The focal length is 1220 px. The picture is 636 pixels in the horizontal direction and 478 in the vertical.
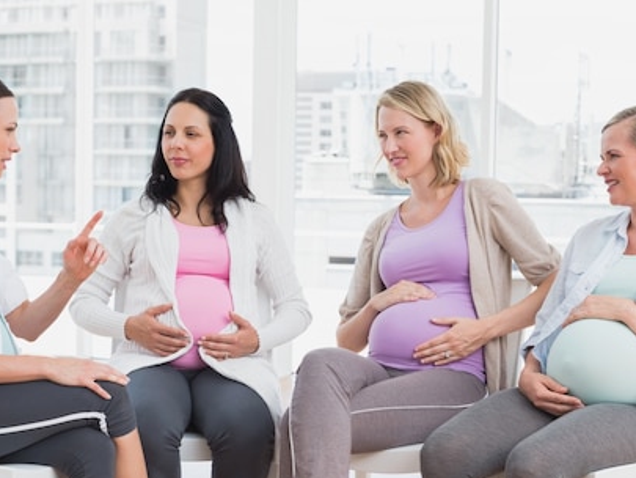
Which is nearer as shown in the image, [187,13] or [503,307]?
[503,307]

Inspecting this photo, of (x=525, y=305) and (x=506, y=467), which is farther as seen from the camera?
(x=525, y=305)

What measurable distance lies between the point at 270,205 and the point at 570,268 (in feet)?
9.98

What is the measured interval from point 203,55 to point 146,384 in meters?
3.55

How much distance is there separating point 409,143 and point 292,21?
9.46ft

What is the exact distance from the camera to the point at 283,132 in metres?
5.57

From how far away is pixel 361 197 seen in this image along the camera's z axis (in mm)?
5666

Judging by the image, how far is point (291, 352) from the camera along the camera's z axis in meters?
5.68

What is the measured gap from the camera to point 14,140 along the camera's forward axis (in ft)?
8.10

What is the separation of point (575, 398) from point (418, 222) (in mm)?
636

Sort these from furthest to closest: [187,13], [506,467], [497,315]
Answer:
1. [187,13]
2. [497,315]
3. [506,467]

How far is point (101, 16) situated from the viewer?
20.1 ft

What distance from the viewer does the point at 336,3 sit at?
5612 mm

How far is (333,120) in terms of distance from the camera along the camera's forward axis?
569cm

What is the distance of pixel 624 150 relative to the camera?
8.34 feet

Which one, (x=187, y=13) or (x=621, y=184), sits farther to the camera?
(x=187, y=13)

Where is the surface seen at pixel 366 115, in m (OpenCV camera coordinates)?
(0.23, -0.57, 5.65)

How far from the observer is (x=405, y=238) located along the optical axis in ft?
9.34

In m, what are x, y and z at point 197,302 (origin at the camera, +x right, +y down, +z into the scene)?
(-0.27, 0.14, 2.76)

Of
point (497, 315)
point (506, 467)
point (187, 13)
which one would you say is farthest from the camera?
point (187, 13)

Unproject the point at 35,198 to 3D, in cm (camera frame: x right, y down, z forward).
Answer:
(-145, -21, 622)

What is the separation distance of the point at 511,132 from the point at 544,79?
0.88 ft

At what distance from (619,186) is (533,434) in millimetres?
571
